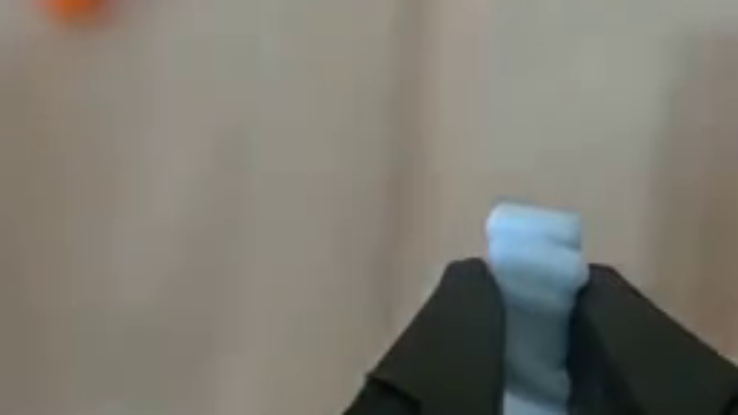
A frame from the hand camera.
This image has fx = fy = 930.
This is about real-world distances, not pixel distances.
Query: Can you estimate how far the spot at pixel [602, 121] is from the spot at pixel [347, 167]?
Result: 58 millimetres.
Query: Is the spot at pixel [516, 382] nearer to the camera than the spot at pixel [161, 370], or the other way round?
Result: The spot at pixel [516, 382].
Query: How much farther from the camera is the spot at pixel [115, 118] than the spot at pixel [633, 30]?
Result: 37 millimetres.
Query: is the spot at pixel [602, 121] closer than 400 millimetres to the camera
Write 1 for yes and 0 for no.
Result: 1
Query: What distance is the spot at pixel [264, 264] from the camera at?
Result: 219 millimetres.
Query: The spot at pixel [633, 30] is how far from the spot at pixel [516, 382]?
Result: 119 millimetres.
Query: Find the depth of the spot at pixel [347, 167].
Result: 212 millimetres.
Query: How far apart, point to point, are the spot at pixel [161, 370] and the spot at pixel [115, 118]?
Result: 61 millimetres.
